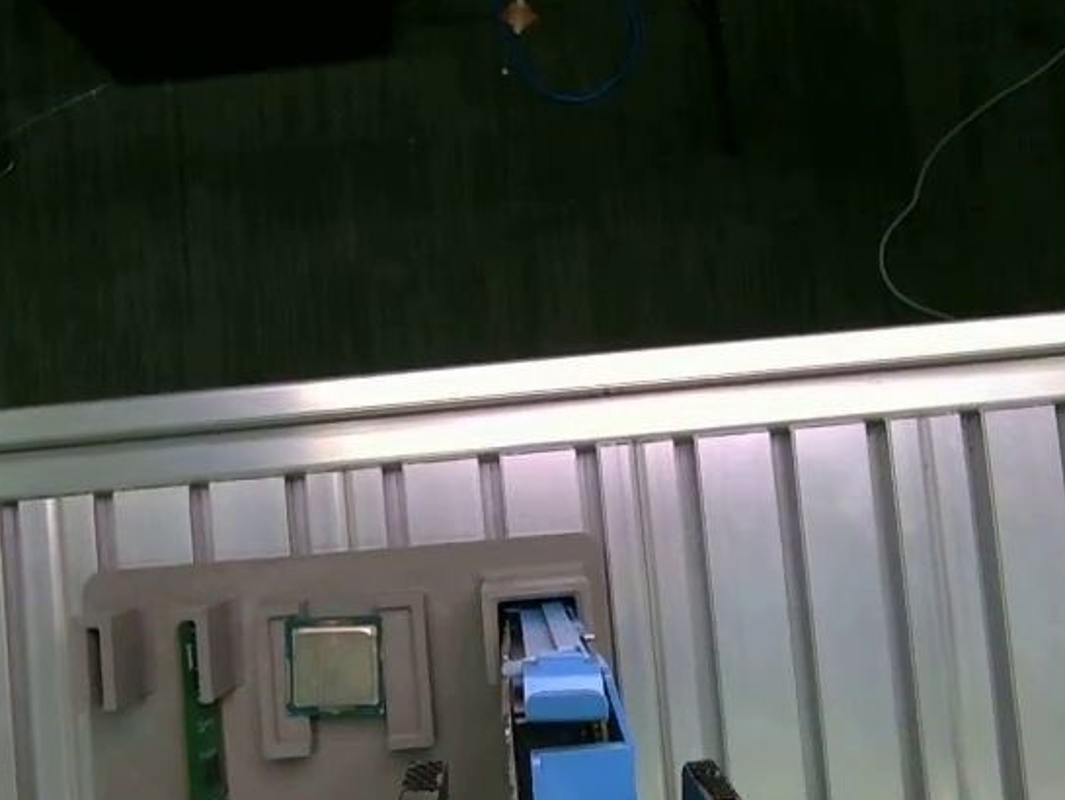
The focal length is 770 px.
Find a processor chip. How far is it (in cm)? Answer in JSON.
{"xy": [332, 652], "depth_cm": 28.9}
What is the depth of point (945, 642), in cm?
30.9
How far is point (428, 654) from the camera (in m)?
0.30
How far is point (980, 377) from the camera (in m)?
0.32
